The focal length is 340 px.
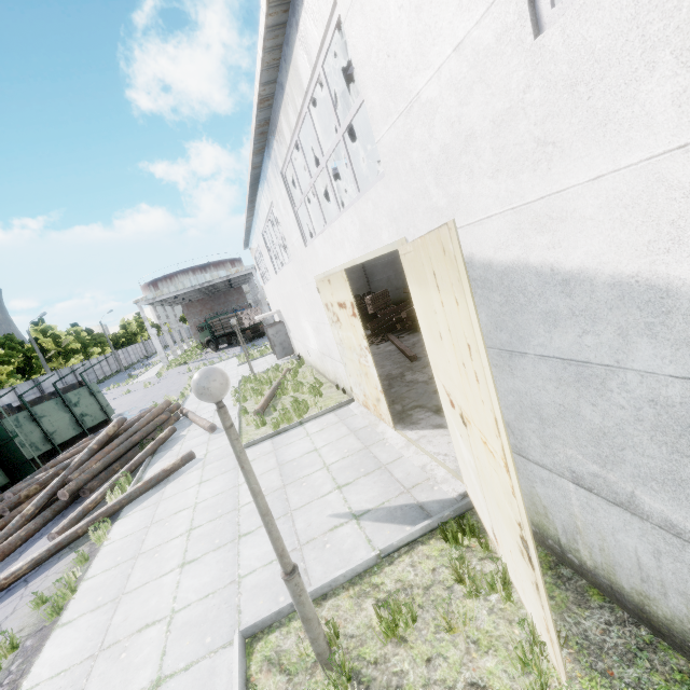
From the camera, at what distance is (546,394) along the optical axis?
10.7 feet

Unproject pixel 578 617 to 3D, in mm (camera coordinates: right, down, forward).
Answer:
(2305, 2688, 3406)

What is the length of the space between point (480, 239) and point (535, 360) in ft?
4.16

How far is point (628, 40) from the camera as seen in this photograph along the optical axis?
6.00ft

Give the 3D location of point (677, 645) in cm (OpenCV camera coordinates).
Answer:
(280, 253, 291)

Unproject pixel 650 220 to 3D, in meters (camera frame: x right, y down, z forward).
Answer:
(1.79, -0.73, 2.02)

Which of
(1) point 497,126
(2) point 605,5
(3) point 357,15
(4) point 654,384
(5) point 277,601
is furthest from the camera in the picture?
(5) point 277,601

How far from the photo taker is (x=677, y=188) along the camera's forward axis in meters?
1.86

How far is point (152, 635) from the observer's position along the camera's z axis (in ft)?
15.8

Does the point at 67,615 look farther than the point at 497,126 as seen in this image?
Yes

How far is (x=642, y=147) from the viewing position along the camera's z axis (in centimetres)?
193

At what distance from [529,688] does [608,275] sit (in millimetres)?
3314

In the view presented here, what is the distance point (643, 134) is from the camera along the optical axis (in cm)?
191

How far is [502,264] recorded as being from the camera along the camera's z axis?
320cm

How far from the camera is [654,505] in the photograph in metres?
2.64

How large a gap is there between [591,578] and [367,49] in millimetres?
6271

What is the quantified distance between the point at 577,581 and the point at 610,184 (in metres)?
3.98

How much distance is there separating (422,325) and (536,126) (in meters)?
2.55

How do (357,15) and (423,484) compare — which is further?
(423,484)

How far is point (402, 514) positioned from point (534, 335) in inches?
148

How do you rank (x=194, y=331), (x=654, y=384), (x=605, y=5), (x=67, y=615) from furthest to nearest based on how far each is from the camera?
(x=194, y=331) → (x=67, y=615) → (x=654, y=384) → (x=605, y=5)

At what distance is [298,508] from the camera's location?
6.54 metres

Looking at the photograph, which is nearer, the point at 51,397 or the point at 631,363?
the point at 631,363
